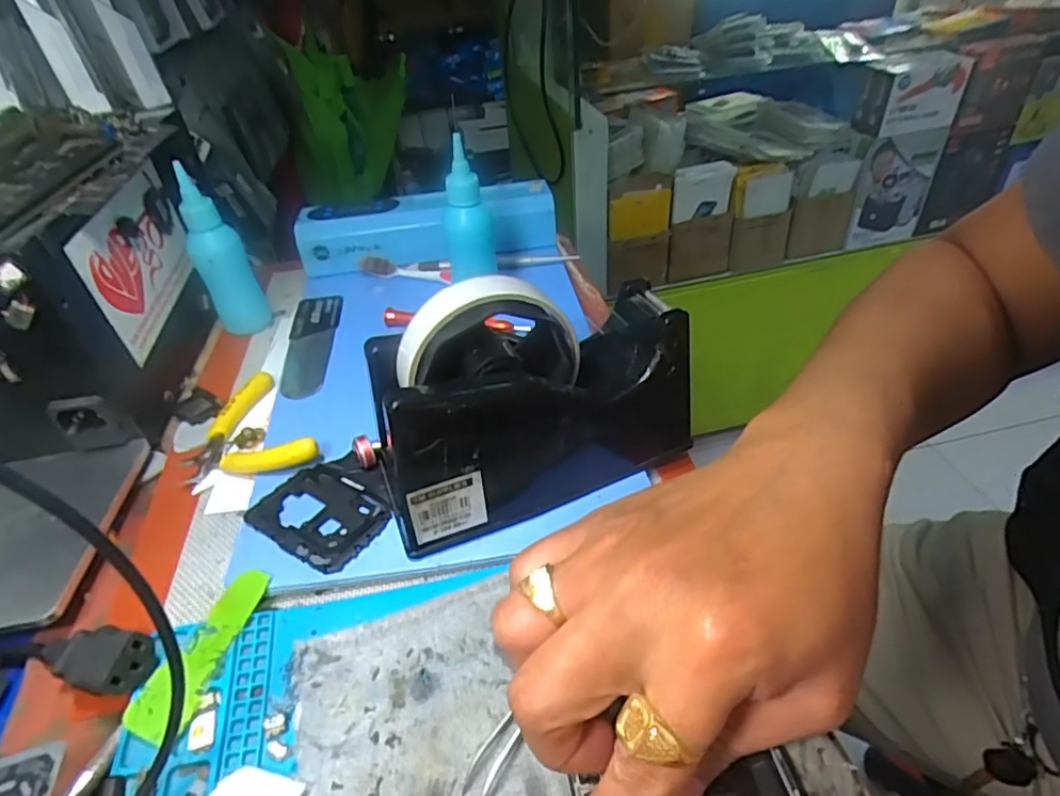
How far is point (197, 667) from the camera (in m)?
0.249
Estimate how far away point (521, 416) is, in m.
0.262
